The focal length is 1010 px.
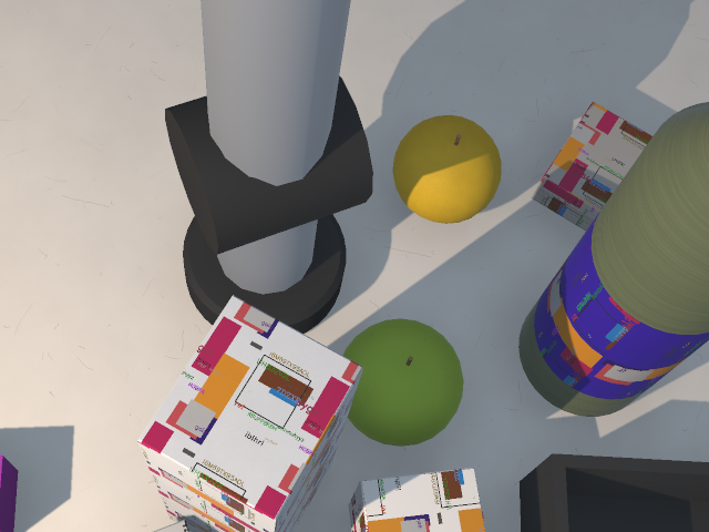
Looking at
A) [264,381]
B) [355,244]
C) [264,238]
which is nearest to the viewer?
[264,381]

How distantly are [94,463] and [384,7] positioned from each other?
1.297ft

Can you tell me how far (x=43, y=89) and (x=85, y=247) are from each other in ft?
0.419

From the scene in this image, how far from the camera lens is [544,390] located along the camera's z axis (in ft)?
2.101

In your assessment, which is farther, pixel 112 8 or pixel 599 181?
pixel 112 8

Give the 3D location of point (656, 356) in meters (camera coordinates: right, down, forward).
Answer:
(0.161, 0.048, 0.536)

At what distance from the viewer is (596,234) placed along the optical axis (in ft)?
1.687

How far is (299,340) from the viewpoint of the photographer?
44.6 centimetres

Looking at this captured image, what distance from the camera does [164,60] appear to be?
725mm

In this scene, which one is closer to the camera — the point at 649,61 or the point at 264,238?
the point at 264,238

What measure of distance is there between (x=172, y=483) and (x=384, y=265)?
0.821 ft

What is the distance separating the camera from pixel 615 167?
0.687 metres

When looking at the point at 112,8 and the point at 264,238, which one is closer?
the point at 264,238

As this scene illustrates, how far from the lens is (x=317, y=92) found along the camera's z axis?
0.430 metres

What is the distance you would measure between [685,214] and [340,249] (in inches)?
10.08

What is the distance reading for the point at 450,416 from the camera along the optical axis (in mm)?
590

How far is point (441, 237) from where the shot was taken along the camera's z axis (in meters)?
0.688

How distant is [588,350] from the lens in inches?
22.13

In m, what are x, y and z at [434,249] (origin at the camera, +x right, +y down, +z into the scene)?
(0.055, -0.011, 0.684)

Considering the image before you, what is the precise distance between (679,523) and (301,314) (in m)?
0.267

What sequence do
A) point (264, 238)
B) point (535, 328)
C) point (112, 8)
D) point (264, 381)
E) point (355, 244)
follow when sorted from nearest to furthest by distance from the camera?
1. point (264, 381)
2. point (264, 238)
3. point (535, 328)
4. point (355, 244)
5. point (112, 8)

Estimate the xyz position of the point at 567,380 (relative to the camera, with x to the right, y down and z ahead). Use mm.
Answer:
(129, 69, 607)
